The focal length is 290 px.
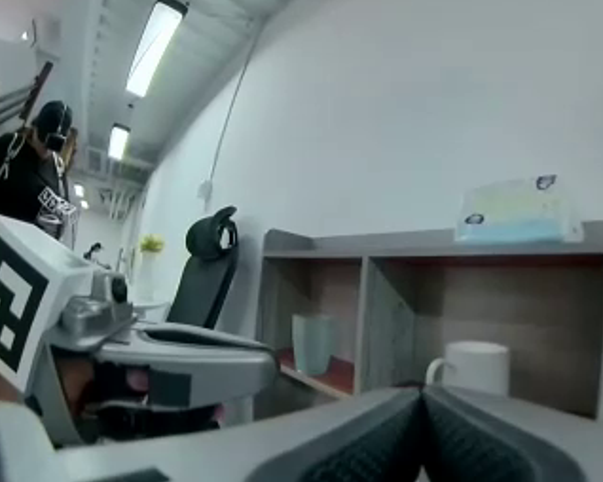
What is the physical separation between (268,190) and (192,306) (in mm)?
450

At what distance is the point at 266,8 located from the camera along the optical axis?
5.579 ft

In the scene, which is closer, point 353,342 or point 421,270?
point 421,270

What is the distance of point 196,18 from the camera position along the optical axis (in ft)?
6.142

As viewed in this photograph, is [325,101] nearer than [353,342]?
No

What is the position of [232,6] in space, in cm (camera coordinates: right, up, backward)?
(-58.2, 153.3, -172.8)

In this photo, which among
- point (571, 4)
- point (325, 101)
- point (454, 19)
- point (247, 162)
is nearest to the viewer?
point (571, 4)

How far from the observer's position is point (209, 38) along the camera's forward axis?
6.770ft

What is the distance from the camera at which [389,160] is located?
57.2 centimetres

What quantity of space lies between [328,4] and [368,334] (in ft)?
4.334

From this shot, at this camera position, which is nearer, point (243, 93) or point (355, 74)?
point (355, 74)

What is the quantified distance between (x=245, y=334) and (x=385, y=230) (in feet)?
2.019

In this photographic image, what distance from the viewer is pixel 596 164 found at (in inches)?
9.57

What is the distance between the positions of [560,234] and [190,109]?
10.905ft

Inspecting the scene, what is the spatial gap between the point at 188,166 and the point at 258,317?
1.833 m

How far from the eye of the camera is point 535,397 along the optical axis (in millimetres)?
262

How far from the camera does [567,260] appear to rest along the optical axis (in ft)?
0.707

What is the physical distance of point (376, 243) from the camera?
54.7 centimetres

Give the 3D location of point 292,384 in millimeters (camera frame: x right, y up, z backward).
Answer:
(-35, -331, -654)

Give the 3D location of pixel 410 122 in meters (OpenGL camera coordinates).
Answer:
(0.213, 0.254, -0.545)

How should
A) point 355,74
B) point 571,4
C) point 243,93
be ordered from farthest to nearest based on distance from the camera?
point 243,93, point 355,74, point 571,4

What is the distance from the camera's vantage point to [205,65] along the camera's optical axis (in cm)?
237.8

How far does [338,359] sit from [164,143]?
14.032 feet
